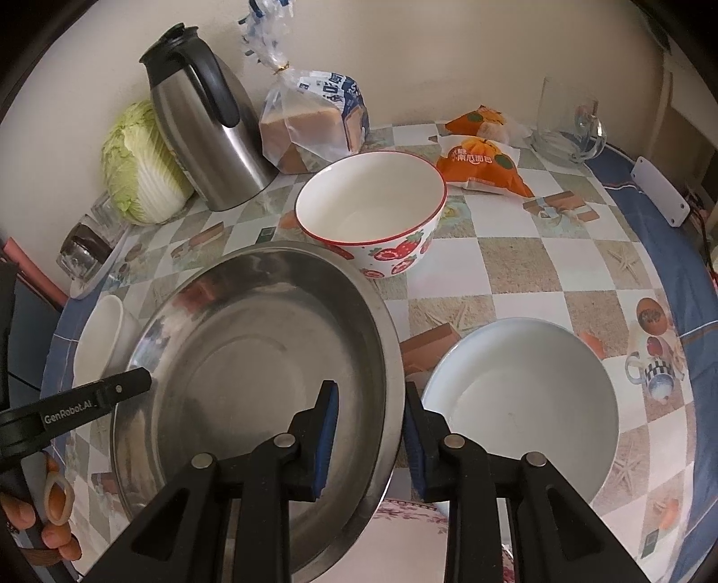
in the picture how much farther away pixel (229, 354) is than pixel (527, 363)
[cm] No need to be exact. 5 centimetres
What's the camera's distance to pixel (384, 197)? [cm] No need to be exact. 24 centimetres
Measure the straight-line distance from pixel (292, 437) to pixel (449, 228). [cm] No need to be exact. 22 centimetres
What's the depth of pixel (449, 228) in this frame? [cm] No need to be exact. 24 centimetres
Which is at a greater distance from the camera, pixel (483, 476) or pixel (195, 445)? pixel (195, 445)
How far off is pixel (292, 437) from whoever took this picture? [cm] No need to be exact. 8 centimetres
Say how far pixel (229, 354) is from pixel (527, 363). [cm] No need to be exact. 20 centimetres
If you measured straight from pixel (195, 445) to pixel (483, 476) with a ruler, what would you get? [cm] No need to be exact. 18 centimetres
